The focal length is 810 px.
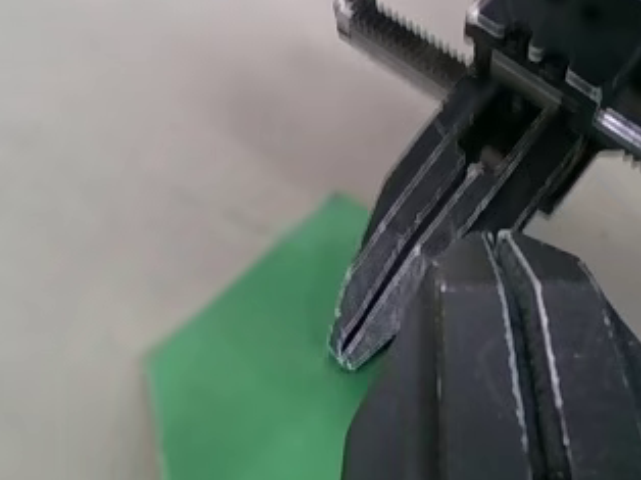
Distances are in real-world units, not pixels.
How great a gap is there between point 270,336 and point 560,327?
0.129m

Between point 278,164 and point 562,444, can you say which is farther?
point 278,164

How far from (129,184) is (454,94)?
0.281 feet

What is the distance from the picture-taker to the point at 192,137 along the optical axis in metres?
0.230

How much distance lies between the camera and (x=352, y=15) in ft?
0.704

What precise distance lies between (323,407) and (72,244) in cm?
6.9

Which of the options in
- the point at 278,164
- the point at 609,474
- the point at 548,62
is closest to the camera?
the point at 609,474

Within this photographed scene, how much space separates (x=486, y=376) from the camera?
65mm

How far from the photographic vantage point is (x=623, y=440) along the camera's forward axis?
60mm

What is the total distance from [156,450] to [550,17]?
122mm

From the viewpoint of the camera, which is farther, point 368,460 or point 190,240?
point 190,240

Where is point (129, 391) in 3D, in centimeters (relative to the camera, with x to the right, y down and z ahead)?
(-3.9, 3.1, 17.6)

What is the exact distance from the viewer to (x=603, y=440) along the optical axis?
2.35 inches

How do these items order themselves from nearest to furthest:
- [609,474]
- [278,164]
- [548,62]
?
[609,474]
[548,62]
[278,164]

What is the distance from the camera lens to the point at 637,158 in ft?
0.583

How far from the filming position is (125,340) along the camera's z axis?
183 mm

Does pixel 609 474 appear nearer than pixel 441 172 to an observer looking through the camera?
Yes

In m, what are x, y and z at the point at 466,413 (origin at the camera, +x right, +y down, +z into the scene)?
(0.011, 0.014, 0.063)

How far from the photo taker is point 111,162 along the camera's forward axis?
0.706ft

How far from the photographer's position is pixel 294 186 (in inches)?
9.04

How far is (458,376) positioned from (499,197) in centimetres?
11.5

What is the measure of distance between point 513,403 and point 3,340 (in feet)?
0.451

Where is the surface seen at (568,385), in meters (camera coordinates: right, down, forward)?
(0.020, 0.012, 0.063)
